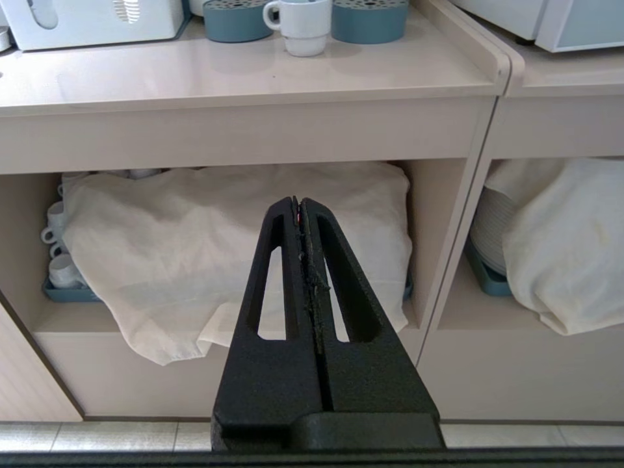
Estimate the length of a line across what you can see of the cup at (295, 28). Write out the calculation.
Real span ≈ 8.7 cm
Edges: (271, 28), (330, 28)
Span in the image = 330 − 271 = 59 px
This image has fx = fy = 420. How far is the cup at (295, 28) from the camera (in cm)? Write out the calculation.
Depth = focal length × real span ÷ span in the image = 420 × 8.7 ÷ 59 = 61.9 cm
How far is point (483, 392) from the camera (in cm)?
97.1
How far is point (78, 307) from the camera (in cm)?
92.9
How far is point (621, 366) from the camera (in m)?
0.889
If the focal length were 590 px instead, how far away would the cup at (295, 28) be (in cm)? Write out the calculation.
Depth = focal length × real span ÷ span in the image = 590 × 8.7 ÷ 59 = 87.0 cm
